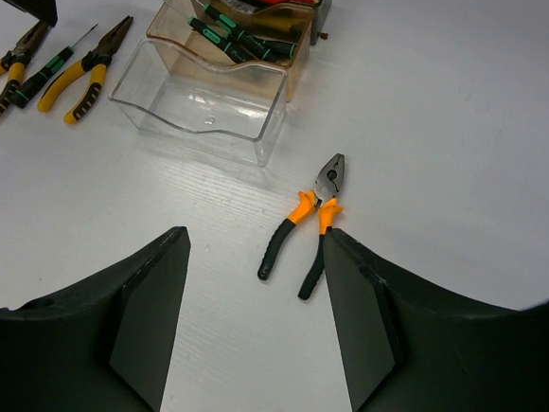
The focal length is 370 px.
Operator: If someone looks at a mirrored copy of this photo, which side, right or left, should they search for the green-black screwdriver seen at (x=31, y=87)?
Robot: right
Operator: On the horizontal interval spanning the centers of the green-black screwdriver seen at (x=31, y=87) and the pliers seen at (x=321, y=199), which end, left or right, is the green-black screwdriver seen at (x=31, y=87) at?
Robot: left
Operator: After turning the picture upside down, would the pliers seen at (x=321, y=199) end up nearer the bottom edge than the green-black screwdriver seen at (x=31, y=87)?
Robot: no
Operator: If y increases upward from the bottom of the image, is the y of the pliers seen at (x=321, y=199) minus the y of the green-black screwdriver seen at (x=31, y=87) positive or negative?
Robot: negative
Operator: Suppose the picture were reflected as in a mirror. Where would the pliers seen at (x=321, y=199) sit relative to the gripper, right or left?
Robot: left
